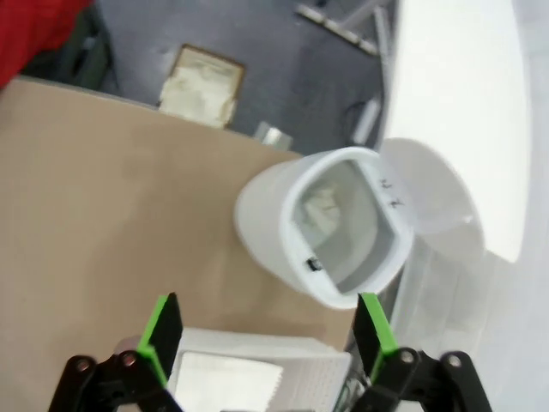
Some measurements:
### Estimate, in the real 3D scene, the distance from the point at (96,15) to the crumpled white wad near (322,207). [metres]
About 0.871m.

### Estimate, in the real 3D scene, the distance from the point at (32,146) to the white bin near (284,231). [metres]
About 0.287m.

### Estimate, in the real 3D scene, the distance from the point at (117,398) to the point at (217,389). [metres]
About 0.328m.

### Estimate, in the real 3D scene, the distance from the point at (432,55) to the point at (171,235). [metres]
About 0.565m.

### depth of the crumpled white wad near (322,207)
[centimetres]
Depth: 37.9cm.

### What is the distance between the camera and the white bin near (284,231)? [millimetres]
Around 236mm.

